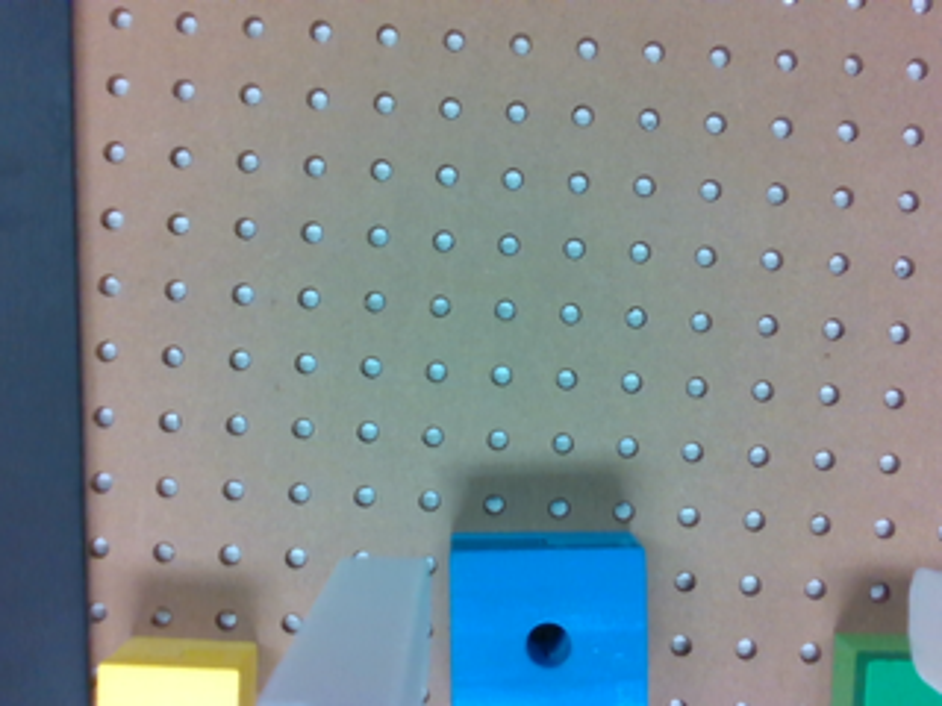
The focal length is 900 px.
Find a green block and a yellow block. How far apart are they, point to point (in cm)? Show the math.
Green block: at (887, 672), depth ≈ 32.5 cm
Yellow block: at (175, 672), depth ≈ 32.3 cm
Gap in the image plane ≈ 25.4 cm
Depth gap = 32.5 − 32.3 = 0.2 cm
Straight-line distance = √(gap in the image plane² + depth gap²) = √(25.4² + 0.2²) = 25.4 cm
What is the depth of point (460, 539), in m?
0.339
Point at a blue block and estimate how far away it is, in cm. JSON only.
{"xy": [549, 610], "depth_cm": 32.1}
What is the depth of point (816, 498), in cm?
35.2
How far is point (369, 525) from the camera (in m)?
0.351
